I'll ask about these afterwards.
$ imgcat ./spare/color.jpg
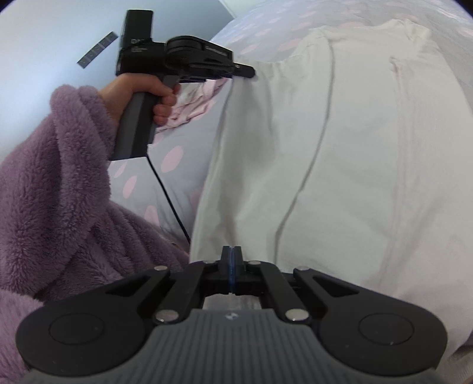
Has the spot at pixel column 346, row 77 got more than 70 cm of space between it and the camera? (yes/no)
No.
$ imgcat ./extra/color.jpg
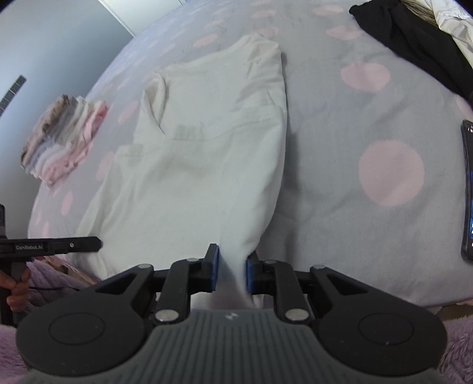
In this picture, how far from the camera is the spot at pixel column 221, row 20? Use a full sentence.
The distance from the camera to the spot at pixel column 221, row 20 is 53.6 cm.
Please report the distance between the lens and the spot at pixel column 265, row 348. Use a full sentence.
The z-distance from the camera to the spot at pixel column 265, row 348 is 4.3 cm.
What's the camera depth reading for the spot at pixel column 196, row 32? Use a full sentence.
The spot at pixel column 196, row 32 has a depth from the camera of 56.1 cm.
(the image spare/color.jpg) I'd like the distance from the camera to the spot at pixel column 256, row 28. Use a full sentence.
Measured from the camera, the spot at pixel column 256, row 28 is 71.3 cm away.
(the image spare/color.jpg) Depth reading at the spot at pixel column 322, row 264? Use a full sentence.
The depth of the spot at pixel column 322, row 264 is 18.8 cm.
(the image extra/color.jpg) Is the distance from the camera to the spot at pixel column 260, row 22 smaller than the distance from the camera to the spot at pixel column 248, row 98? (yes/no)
No.
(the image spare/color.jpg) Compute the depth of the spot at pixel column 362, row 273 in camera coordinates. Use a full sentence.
The scene depth at the spot at pixel column 362, row 273 is 16.2 cm.
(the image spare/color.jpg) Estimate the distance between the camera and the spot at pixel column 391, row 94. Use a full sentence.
The z-distance from the camera to the spot at pixel column 391, row 94 is 21.7 cm.
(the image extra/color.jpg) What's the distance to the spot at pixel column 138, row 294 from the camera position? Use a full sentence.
From the lens, the spot at pixel column 138, row 294 is about 6.5 cm away.
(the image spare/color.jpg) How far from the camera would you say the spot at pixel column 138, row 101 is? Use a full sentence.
The depth of the spot at pixel column 138, row 101 is 20.6 cm.
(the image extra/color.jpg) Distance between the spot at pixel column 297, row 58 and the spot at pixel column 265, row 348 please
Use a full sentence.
The real-world distance between the spot at pixel column 297, row 58 and the spot at pixel column 265, row 348 is approximately 37.0 cm.
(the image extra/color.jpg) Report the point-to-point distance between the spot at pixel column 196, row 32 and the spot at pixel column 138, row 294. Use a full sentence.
The spot at pixel column 196, row 32 and the spot at pixel column 138, row 294 are 76.0 cm apart.
